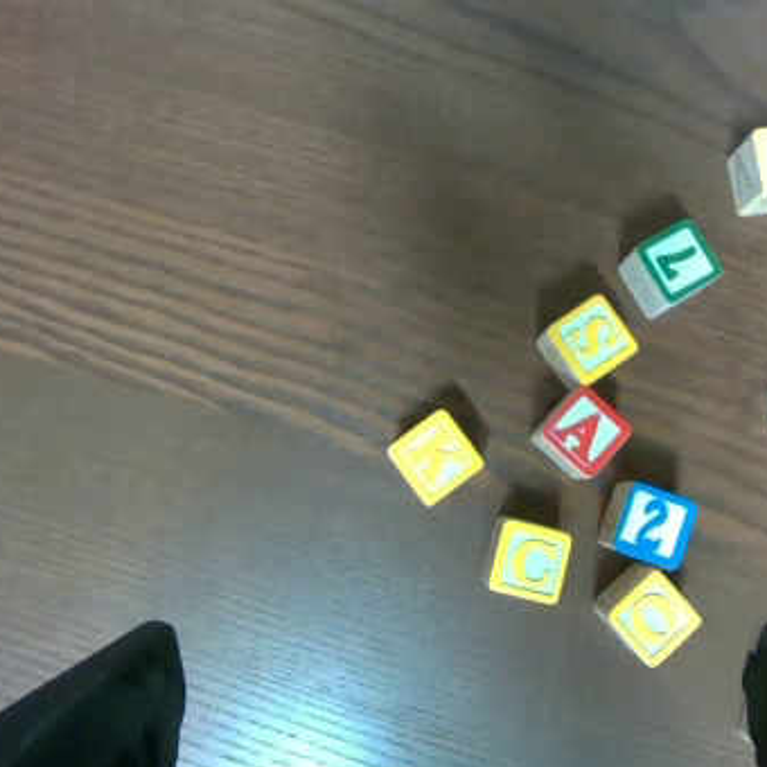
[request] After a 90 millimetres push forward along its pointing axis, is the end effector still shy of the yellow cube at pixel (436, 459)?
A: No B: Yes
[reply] B
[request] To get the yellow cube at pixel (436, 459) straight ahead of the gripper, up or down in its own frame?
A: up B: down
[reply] B
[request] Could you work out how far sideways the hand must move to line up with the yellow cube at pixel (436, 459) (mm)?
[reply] 9 millimetres to the left
